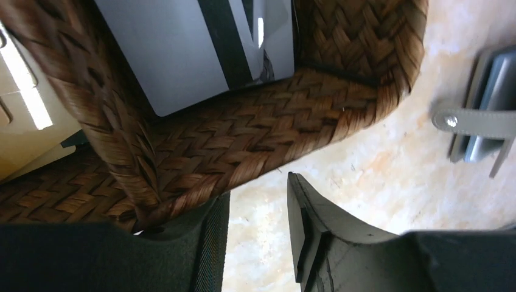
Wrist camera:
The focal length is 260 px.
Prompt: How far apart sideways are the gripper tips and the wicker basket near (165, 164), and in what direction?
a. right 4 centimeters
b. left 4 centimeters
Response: b

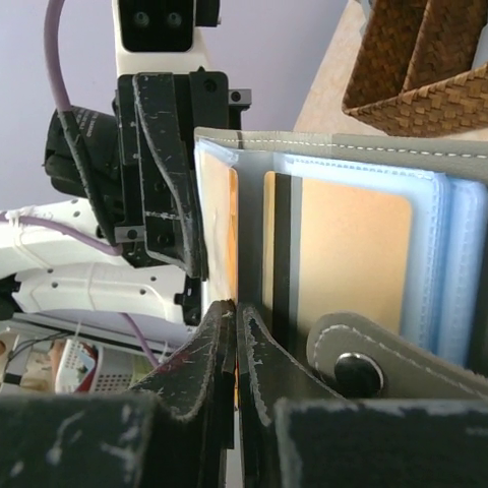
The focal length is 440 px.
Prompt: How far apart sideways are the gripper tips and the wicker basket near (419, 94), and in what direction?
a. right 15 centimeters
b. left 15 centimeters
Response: a

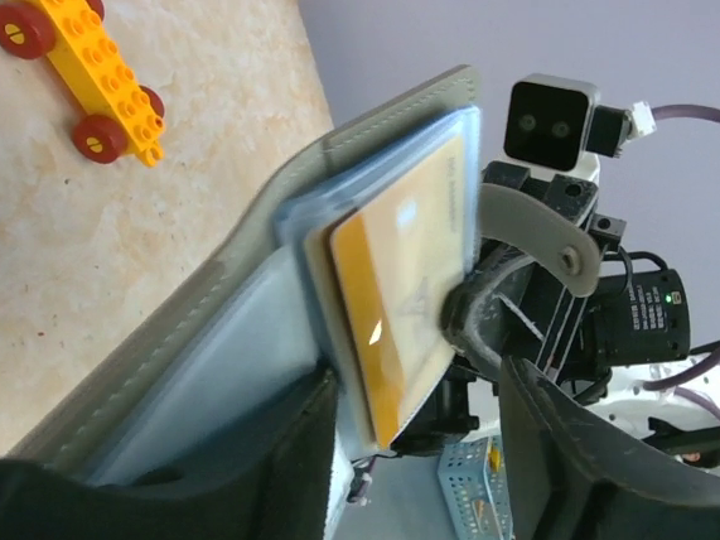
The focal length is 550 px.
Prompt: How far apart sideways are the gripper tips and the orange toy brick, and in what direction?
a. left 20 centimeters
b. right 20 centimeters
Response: a

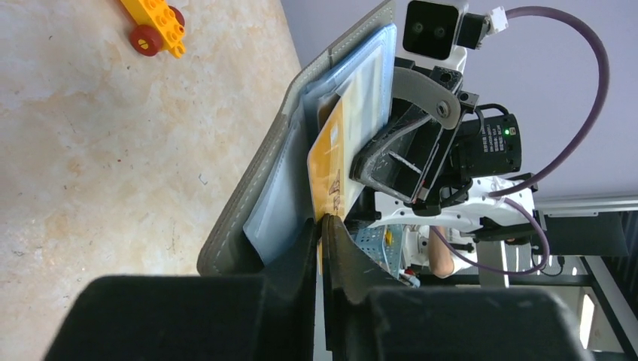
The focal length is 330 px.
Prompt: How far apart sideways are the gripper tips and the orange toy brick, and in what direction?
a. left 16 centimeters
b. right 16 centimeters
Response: a

